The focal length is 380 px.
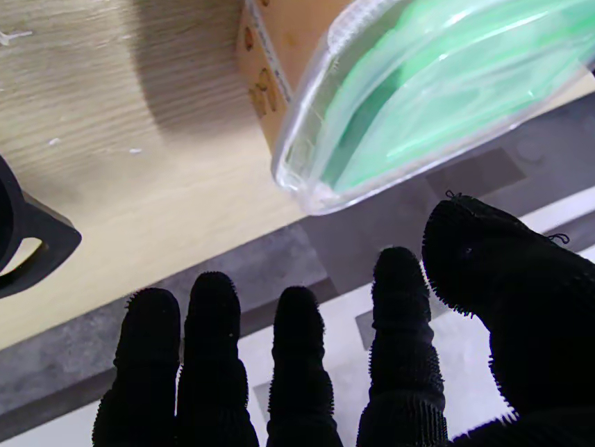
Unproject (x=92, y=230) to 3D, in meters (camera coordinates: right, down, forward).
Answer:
(-0.126, 0.005, 0.241)

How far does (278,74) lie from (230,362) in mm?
94

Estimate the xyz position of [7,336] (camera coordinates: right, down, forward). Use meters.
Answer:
(-0.260, 0.102, 0.347)

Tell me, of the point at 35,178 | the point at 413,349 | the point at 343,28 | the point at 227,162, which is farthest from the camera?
the point at 227,162

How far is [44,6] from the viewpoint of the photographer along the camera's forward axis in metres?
0.110

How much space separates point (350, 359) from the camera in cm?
37.0

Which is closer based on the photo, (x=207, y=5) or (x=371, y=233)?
(x=207, y=5)

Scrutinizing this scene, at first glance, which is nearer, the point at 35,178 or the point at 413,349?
the point at 413,349

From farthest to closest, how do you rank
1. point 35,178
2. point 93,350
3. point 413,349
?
point 93,350 > point 35,178 > point 413,349

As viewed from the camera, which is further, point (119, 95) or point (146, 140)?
point (146, 140)

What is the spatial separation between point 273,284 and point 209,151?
0.689 feet

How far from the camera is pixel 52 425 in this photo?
1.125 feet

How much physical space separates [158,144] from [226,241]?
0.206m

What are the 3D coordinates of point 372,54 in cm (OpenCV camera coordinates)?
(2.0, -4.4, 10.0)

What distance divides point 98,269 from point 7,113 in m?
0.189

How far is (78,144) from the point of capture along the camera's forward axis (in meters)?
0.167

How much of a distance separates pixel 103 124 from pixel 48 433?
0.322 metres

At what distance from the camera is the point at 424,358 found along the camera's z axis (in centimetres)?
12.0

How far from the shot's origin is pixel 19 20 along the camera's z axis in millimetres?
110

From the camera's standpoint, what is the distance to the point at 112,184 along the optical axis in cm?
20.6

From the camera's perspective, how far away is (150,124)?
0.578ft

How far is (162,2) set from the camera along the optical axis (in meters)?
0.125

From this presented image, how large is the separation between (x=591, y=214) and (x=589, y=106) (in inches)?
7.28
